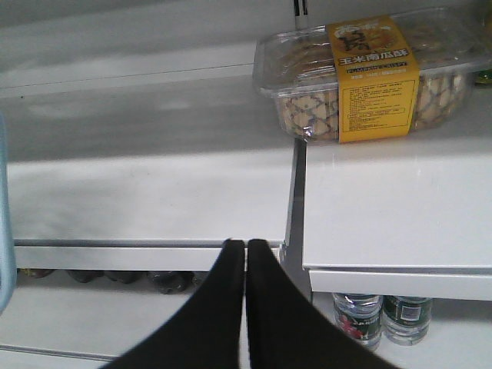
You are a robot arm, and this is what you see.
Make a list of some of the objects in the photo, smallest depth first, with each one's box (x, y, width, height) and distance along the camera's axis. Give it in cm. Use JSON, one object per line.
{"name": "clear plastic food container", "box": [253, 8, 239, 133], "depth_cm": 38.8}
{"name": "clear plastic bottle", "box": [333, 293, 50, 58], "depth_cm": 44.3}
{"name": "clear plastic bottle", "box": [383, 296, 49, 50], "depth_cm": 45.4}

